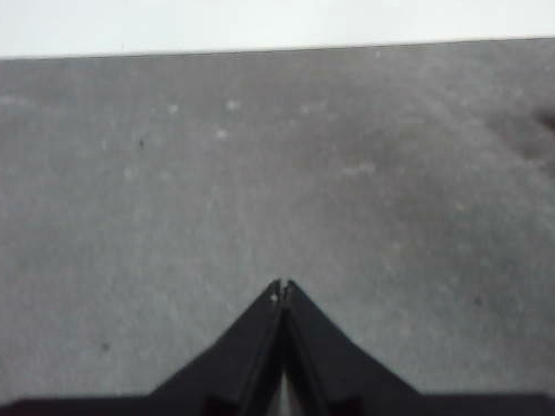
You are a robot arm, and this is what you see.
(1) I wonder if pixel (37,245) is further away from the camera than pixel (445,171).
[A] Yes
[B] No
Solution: [B] No
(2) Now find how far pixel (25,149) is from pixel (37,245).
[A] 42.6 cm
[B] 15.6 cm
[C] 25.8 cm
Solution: [B] 15.6 cm
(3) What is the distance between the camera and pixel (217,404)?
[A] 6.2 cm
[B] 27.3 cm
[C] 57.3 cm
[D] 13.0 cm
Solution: [A] 6.2 cm
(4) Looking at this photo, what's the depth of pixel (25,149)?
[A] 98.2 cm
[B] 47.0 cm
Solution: [B] 47.0 cm
